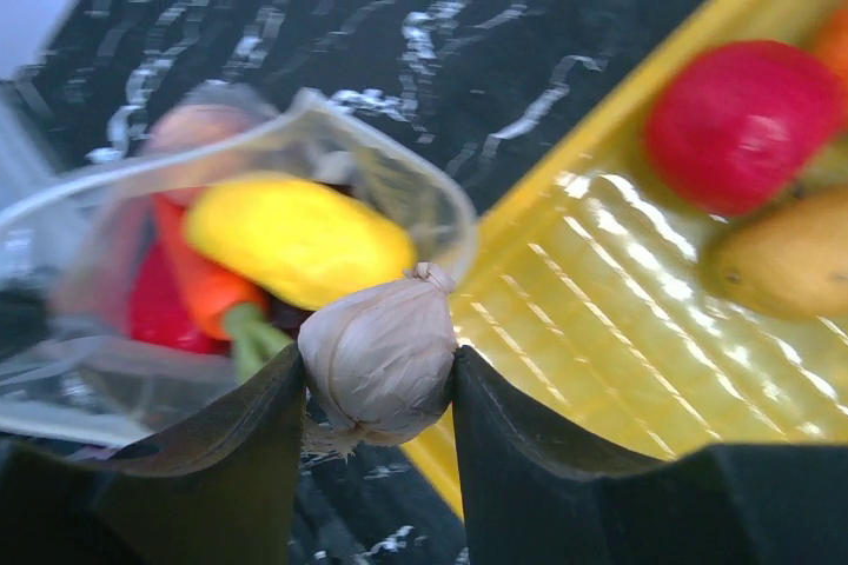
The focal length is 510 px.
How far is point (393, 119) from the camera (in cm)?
34.7
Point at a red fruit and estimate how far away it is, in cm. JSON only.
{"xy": [740, 105], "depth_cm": 22.0}
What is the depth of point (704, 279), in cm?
29.2
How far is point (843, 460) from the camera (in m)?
0.03
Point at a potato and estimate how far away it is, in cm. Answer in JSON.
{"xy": [816, 247], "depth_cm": 22.5}
